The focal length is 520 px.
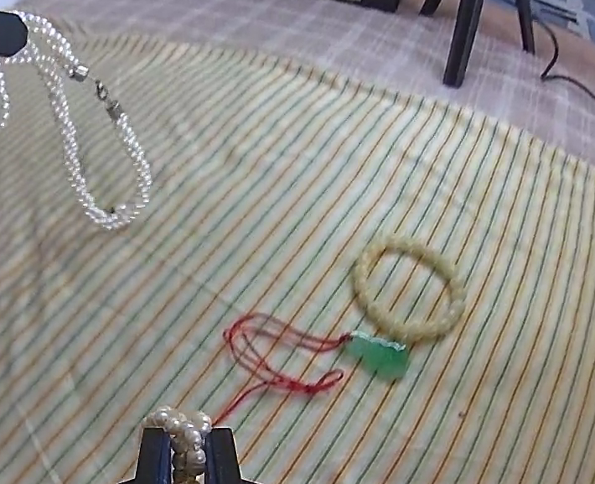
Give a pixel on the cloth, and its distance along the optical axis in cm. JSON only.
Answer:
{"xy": [29, 340], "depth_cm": 22.8}

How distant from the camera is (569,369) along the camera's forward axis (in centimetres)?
22.8

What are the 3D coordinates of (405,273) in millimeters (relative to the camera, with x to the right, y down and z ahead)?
(56, 15, 263)

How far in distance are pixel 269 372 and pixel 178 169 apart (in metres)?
0.14

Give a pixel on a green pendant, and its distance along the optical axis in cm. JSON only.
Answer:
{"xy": [381, 356], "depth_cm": 23.1}

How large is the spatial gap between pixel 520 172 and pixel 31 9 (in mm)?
517

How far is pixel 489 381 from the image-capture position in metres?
0.22

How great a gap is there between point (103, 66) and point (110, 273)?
0.22m

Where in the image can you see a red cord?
(271, 360)

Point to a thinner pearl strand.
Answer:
(184, 454)

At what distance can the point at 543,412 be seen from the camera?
21.5cm

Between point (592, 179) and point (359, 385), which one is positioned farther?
point (592, 179)

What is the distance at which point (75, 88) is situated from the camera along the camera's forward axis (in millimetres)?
368

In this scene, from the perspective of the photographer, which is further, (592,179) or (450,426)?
(592,179)

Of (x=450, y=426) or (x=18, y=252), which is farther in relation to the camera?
(x=18, y=252)

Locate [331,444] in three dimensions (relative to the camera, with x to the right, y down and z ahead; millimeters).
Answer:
(16, 83, 203)

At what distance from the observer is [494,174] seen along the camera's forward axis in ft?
1.04

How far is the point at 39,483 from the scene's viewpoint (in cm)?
18.2

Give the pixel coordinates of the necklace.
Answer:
(105,146)

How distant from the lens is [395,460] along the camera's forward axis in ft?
0.66

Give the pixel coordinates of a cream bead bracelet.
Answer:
(406, 291)

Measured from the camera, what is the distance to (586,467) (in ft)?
0.65

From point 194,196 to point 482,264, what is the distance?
0.541 feet
